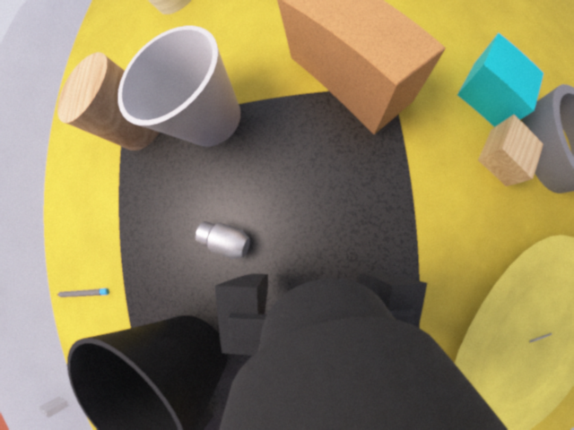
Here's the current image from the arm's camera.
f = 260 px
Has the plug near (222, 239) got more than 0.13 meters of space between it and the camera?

Yes

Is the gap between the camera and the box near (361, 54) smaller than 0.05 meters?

No

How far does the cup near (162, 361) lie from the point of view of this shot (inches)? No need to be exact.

Approximately 4 inches

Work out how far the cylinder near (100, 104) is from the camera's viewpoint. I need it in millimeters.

Approximately 141 millimeters

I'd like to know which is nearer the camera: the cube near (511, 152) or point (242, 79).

The cube near (511, 152)

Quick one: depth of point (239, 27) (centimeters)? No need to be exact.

Approximately 21 centimeters

